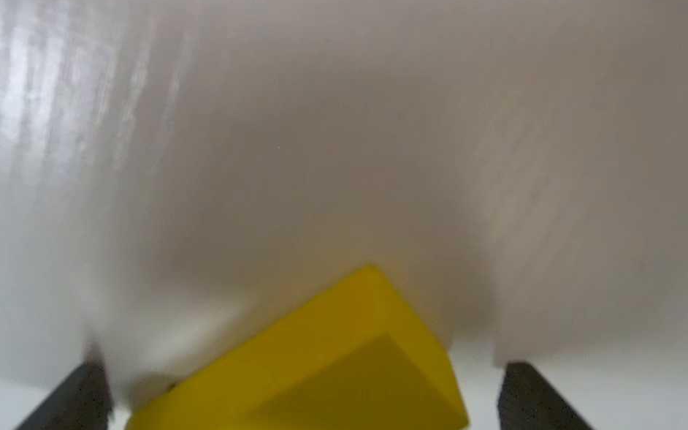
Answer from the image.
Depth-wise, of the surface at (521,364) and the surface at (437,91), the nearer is the surface at (437,91).
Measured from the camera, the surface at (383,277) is 94 mm away.
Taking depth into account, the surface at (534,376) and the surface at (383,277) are 34 mm apart.
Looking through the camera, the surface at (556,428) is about 91 mm away.
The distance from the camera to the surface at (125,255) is 85 mm.
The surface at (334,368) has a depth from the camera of 85 mm.
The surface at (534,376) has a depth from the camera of 104 mm.
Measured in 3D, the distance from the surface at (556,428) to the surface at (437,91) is 55 mm.
